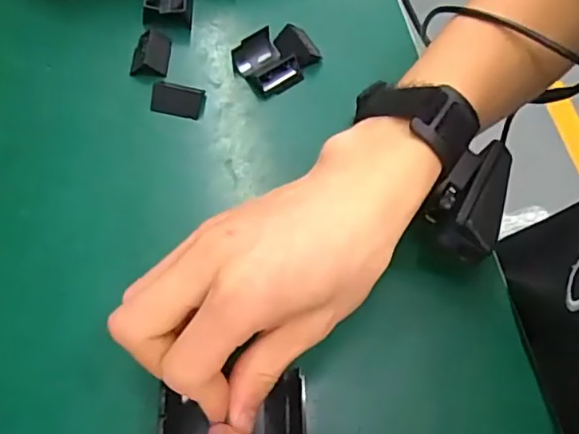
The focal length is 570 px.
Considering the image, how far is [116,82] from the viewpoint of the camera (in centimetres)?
39.0

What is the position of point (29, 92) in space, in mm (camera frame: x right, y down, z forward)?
(-175, -83, 384)

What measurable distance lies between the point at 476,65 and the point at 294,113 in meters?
0.132

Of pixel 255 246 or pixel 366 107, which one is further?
pixel 366 107

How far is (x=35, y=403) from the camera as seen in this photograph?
29.2cm

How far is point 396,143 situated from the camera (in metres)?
0.271

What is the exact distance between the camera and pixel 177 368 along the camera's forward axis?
0.229m

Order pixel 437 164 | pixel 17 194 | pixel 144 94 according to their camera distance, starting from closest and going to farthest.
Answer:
pixel 437 164
pixel 17 194
pixel 144 94

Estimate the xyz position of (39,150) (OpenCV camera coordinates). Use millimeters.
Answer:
(-158, -42, 362)

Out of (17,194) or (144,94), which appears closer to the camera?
(17,194)

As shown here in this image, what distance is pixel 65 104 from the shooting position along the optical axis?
379mm

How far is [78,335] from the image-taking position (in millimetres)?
305

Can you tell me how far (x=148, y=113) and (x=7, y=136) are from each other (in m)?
0.090

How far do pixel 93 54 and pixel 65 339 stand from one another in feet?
0.673

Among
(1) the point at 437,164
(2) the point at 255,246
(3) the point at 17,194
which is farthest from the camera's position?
(3) the point at 17,194

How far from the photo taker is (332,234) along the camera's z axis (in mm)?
241

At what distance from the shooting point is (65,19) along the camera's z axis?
0.415 meters

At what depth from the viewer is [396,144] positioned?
0.889ft

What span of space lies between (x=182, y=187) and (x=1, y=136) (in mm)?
124

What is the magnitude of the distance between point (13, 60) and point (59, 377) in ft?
0.745

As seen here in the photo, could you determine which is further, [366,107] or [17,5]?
[17,5]

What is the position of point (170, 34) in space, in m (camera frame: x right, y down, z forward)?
(-0.083, -0.128, 0.402)

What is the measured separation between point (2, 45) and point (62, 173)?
118 millimetres
